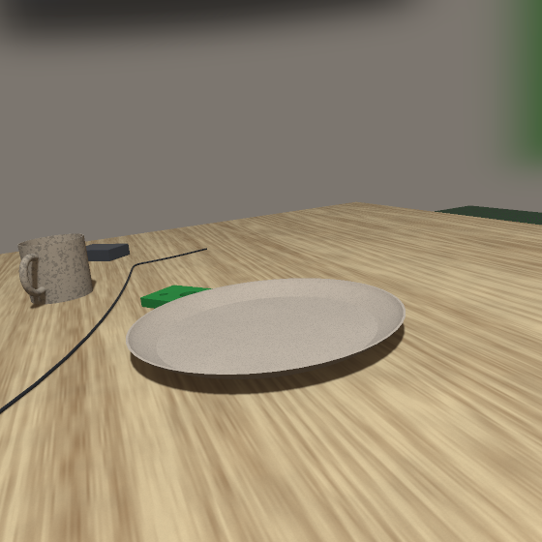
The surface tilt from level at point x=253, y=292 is 30 degrees.
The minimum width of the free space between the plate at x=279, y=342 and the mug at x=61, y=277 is 20.5 cm.
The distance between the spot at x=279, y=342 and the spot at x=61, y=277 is 37.3 cm.
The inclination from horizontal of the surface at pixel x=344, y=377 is 0 degrees.
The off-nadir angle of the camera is 76 degrees.
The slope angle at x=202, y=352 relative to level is 0 degrees.
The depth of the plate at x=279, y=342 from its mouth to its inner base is 1.5 cm.
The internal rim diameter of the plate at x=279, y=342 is 25.9 cm.
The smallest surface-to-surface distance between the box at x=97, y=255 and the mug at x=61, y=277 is 18.0 cm.
